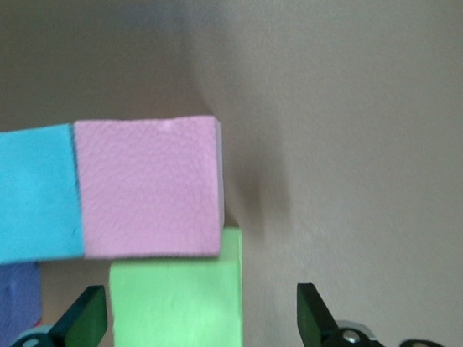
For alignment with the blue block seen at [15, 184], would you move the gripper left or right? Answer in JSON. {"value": "left"}
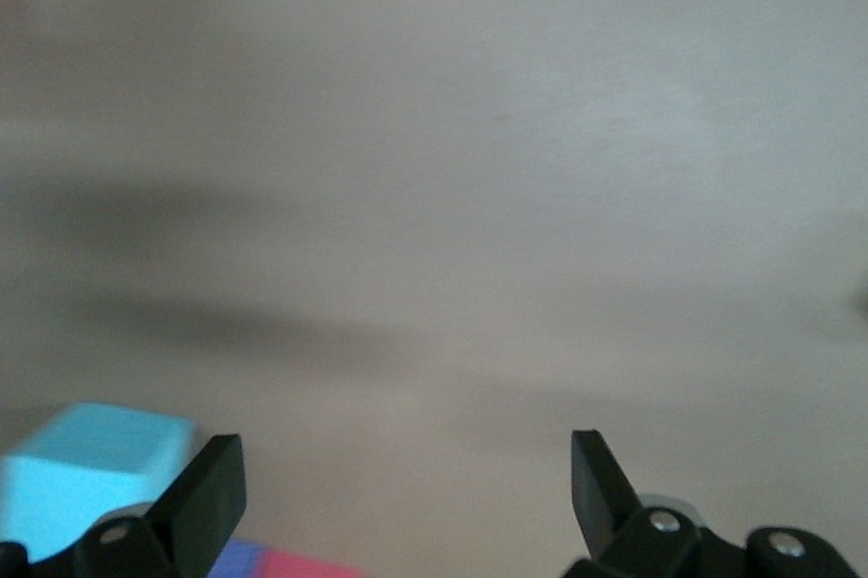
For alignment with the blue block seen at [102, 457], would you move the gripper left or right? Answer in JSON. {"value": "left"}
